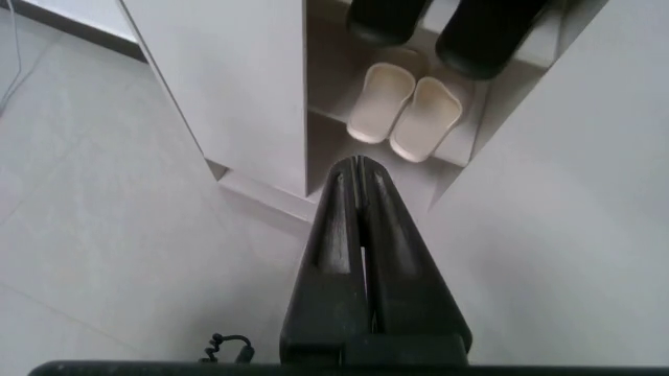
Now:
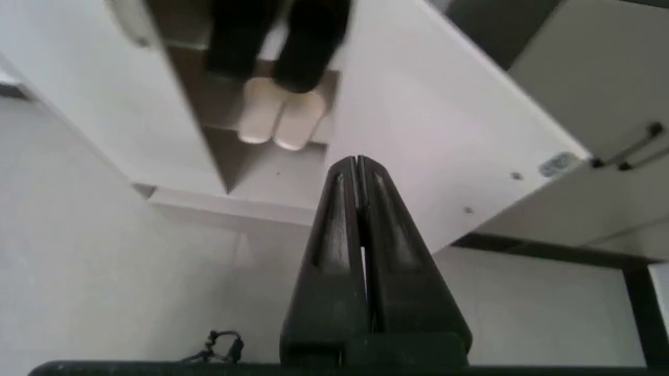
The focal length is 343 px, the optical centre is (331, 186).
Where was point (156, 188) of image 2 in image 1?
[228, 170]
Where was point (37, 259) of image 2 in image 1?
[96, 218]
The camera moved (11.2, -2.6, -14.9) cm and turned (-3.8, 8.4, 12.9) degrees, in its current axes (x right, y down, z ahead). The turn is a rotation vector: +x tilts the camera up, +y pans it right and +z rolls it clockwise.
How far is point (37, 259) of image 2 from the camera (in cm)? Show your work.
Match in image 1: (96, 218)
Lens distortion: small
Corrected for the turn = (96, 218) rotated by (3.8, -8.4, -12.9) degrees = (29, 261)
Shift in x = 29 - 37 = -8 px, too small to triangulate
Estimated depth ≈ 98.6 cm
